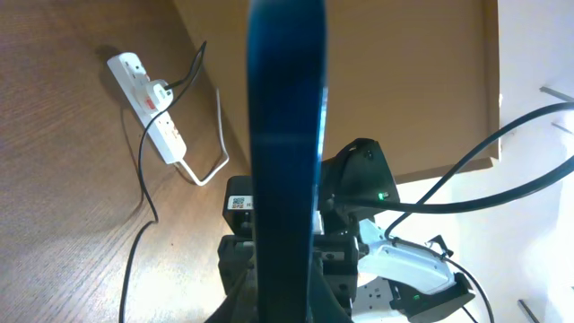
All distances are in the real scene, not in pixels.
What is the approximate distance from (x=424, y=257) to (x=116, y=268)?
0.408 metres

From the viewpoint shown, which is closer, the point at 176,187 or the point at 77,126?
the point at 77,126

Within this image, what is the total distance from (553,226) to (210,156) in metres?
3.616

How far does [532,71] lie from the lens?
243.4 centimetres

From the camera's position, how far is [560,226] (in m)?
2.868

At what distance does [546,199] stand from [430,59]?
2921 millimetres

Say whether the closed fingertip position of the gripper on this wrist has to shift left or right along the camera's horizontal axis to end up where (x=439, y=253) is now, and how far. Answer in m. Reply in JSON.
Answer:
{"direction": "right", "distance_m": 0.219}

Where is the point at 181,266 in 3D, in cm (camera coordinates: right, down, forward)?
(-18.9, 18.7, 51.7)

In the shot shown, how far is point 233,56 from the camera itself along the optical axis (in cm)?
86.6

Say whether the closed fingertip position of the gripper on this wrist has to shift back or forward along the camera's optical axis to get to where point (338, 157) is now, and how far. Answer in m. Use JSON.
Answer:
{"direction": "forward", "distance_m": 0.178}

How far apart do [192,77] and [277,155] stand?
31.25 inches

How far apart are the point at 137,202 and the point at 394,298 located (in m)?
0.432

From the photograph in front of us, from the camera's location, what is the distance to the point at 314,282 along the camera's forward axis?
7.2cm

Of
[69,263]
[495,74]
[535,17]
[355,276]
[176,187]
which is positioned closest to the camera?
[355,276]

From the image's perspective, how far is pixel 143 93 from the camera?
1.586ft

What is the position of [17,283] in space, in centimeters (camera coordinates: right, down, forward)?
(-25.9, 11.6, 27.7)

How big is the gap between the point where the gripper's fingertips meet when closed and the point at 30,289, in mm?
330

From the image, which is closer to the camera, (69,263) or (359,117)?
(69,263)

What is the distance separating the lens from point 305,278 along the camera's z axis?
61 mm

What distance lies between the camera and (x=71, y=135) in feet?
1.229

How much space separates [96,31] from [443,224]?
318.1 cm

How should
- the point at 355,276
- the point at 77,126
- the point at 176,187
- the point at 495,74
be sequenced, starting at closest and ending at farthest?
the point at 355,276 < the point at 77,126 < the point at 176,187 < the point at 495,74

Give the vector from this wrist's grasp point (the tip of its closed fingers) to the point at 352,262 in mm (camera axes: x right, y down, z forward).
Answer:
(47, 39, 115)

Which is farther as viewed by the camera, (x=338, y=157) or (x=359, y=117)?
(x=359, y=117)

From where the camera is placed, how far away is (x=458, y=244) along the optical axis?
3011 millimetres

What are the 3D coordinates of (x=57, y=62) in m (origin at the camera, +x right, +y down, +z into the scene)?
(-0.307, -0.133, 0.385)

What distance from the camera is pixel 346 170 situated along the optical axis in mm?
260
